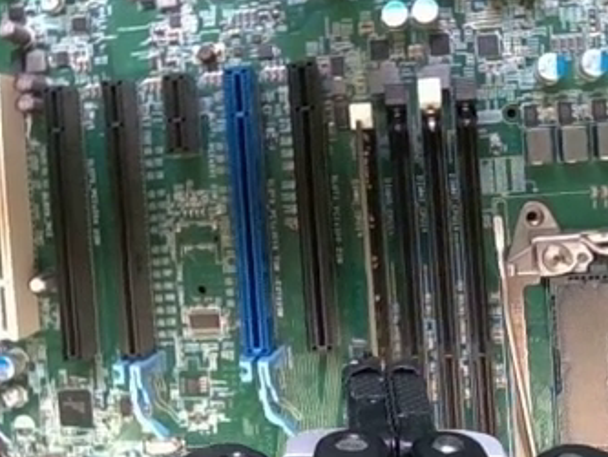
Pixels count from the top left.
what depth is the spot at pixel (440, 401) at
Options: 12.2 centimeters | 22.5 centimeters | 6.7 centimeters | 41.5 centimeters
22.5 centimeters

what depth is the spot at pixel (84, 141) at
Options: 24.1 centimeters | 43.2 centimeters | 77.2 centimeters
24.1 centimeters

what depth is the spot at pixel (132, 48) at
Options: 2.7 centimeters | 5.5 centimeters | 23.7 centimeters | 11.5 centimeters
23.7 centimeters

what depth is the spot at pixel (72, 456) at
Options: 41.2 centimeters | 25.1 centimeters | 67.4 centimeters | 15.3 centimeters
25.1 centimeters

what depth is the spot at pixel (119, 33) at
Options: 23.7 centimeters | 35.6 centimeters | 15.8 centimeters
23.7 centimeters

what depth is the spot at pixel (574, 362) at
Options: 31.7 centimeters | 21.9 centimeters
21.9 centimeters

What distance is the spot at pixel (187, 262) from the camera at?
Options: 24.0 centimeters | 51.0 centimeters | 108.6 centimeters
24.0 centimeters

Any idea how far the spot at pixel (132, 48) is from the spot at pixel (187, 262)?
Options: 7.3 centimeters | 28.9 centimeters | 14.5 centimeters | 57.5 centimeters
7.3 centimeters

